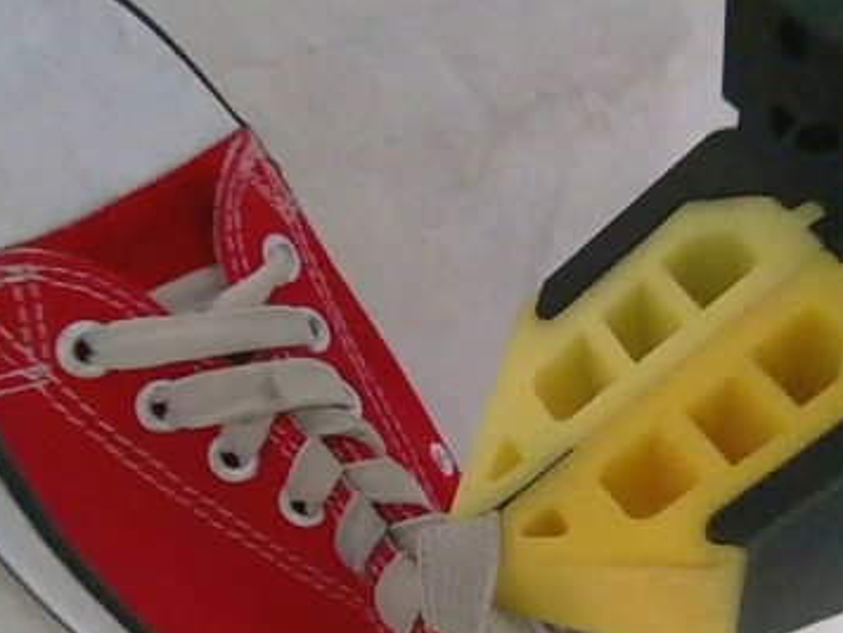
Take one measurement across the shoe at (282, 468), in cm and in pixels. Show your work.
Physical size ≈ 8.4 cm
Edges: (68, 627), (405, 377)
Size in the image = √((405 - 68)² + (627 - 377)²) = 420 px
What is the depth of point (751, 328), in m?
0.116
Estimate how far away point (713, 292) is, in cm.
12.9
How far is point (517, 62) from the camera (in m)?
0.317
